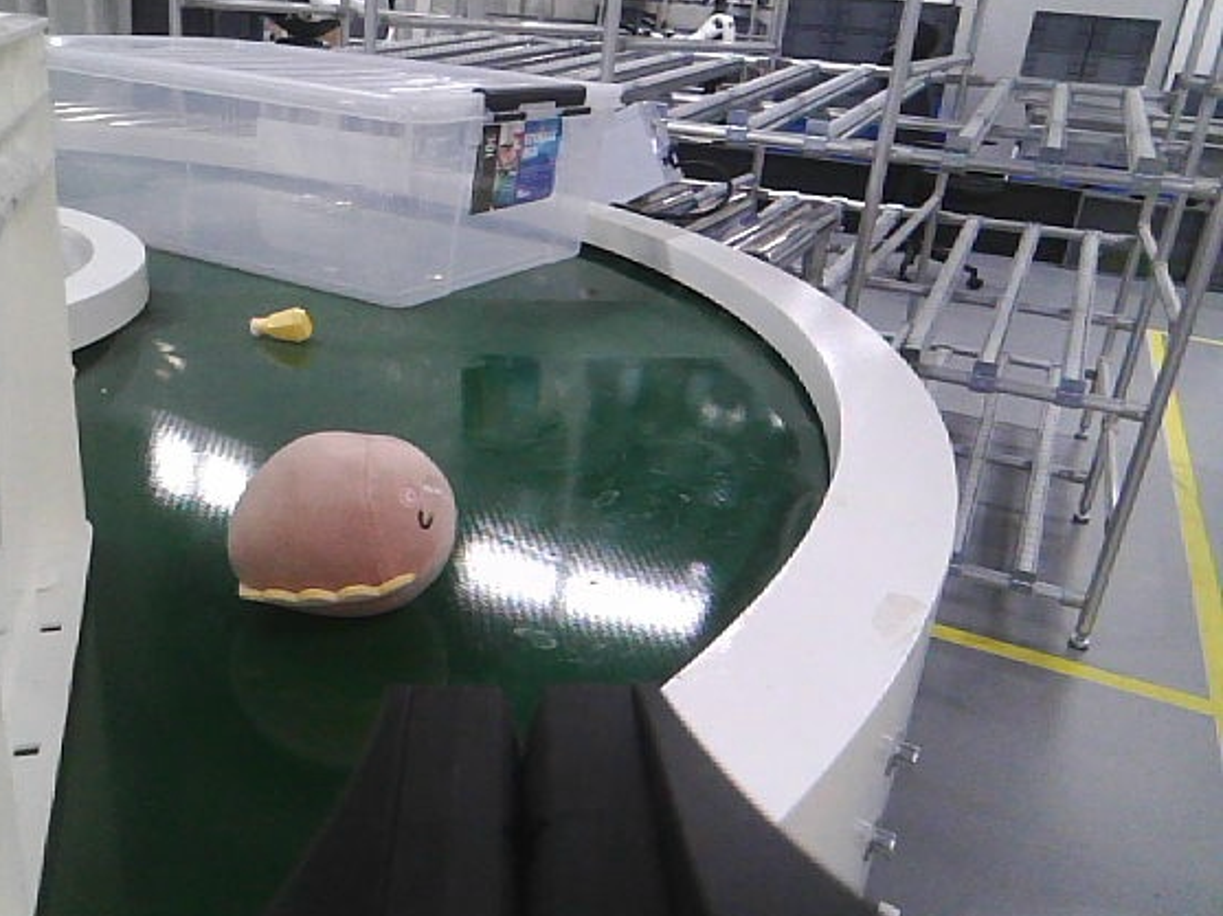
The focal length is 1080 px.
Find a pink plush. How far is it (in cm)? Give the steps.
Position in the image: (343, 526)
Edges: (234, 515), (455, 533)
Apparent size = √((455 − 234)² + (533 − 515)²) = 222 px
True size ≈ 8.9 cm
Depth = focal length × true size / apparent size = 1080 × 8.9 / 222 = 43.3 cm
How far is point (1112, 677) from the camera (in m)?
2.017
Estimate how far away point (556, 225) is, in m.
1.108
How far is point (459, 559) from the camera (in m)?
0.510
